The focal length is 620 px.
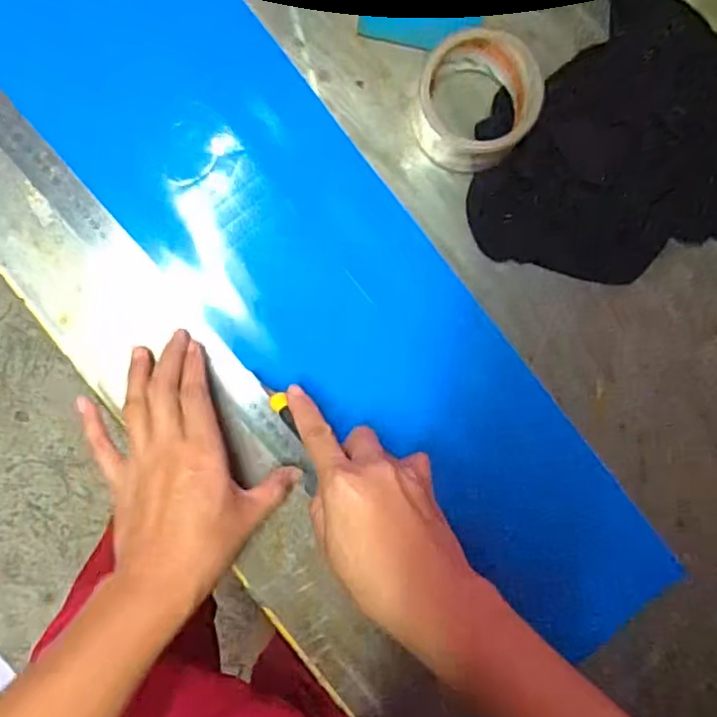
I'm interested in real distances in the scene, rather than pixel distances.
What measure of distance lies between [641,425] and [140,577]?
0.419 meters

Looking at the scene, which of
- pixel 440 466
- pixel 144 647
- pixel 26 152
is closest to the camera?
pixel 144 647

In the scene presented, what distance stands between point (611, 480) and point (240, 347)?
32.8 cm

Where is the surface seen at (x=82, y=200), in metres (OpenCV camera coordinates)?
(-0.204, -0.117, 0.461)

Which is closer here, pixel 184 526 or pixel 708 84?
pixel 184 526

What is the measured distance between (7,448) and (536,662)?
1.123 metres

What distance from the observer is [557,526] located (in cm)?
54.0

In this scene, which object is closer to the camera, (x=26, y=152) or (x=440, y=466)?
(x=26, y=152)

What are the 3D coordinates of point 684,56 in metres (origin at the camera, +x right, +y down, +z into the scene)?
(0.250, -0.231, 0.476)

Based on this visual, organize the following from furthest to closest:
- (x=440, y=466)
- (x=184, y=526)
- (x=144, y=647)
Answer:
(x=440, y=466) > (x=184, y=526) > (x=144, y=647)

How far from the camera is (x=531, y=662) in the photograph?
13.18 inches

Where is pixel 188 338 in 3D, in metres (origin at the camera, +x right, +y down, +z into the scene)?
(-0.127, -0.015, 0.465)

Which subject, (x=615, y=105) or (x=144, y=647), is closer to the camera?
(x=144, y=647)

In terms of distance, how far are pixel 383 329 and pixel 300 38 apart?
9.22 inches

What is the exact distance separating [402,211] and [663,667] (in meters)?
0.460

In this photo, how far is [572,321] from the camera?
52.3 cm

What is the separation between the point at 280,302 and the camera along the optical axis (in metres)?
0.506

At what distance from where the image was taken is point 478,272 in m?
0.507

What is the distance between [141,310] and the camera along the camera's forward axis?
18.91 inches

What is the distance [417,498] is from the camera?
1.261 feet

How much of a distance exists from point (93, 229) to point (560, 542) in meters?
0.459

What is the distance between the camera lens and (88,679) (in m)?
0.311

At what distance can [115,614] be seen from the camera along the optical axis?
34.2 centimetres
